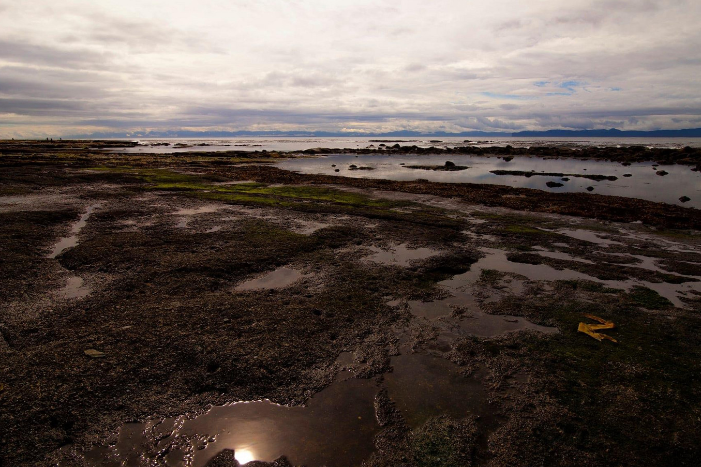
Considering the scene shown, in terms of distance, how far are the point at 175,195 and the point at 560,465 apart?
107 ft

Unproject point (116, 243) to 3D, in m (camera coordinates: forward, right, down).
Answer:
(17.13, -10.42, 0.48)

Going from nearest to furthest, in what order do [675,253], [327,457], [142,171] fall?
1. [327,457]
2. [675,253]
3. [142,171]

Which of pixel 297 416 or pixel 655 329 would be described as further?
pixel 655 329

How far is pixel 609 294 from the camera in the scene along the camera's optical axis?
41.6ft

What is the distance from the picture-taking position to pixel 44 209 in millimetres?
23794

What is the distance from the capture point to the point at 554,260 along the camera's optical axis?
16312 millimetres

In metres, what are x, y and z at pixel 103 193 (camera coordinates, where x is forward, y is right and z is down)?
(31.95, -20.39, -3.28)

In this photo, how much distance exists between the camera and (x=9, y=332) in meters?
9.72

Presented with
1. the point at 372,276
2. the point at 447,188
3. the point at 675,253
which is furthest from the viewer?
the point at 447,188

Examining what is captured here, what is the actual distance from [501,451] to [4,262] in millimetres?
17610

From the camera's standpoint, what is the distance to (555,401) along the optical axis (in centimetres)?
756

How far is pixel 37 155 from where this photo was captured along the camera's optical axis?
70998 mm

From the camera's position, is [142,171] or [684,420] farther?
[142,171]

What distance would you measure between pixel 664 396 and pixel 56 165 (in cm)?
6622

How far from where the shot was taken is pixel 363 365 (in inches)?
351

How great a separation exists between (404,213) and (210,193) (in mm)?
17786

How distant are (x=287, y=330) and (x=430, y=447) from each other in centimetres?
501

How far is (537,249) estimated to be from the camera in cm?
1810

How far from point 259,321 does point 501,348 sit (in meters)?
6.62

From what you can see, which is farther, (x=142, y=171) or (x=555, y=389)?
(x=142, y=171)

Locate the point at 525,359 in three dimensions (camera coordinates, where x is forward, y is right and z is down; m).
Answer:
(9.04, 4.38, 3.15)

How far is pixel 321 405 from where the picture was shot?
760cm
